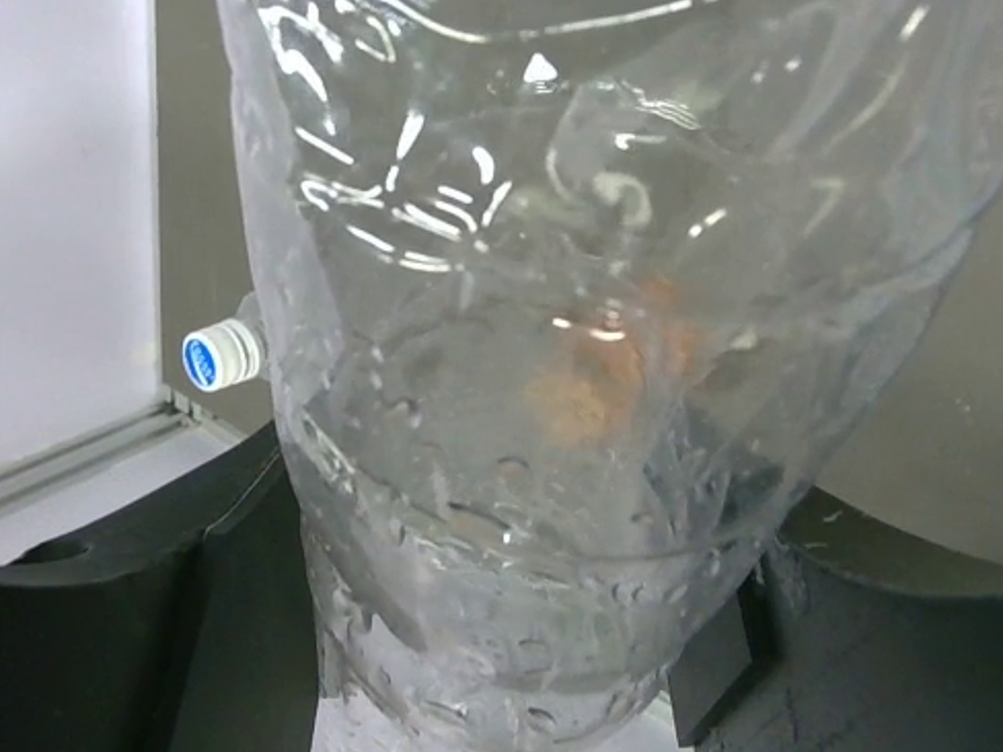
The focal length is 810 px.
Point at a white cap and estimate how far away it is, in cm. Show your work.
Pixel: (225, 356)
Edges: (213, 324), (233, 385)
Span in pixels = √((233 - 213)² + (385 - 324)²) = 64 px
Actual span ≈ 3.1 cm
Distance = focal length · actual span / span in pixels = 810 · 3.1 / 64 = 39.2 cm
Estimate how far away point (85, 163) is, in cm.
70.3
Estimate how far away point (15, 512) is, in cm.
71.8
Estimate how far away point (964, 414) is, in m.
0.39
